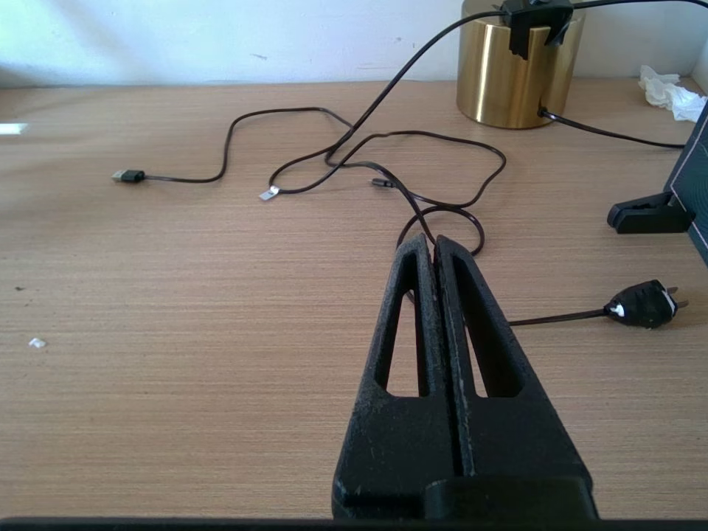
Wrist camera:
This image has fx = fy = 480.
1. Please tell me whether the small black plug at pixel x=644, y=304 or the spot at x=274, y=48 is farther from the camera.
spot at x=274, y=48
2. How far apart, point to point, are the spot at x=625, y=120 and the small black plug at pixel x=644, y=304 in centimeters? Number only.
27
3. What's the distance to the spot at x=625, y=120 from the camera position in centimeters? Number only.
49
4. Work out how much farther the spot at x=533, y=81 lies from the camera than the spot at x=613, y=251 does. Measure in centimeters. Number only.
8
